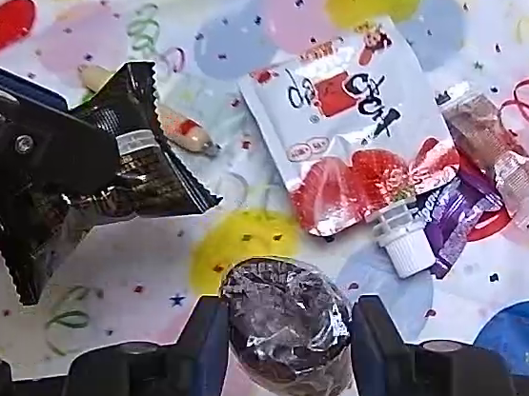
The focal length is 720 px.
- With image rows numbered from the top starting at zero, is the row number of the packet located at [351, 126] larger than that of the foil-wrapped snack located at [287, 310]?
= no
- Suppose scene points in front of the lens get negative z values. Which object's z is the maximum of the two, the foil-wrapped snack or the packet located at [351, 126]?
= the foil-wrapped snack
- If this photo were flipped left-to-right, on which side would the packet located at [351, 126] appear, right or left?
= left
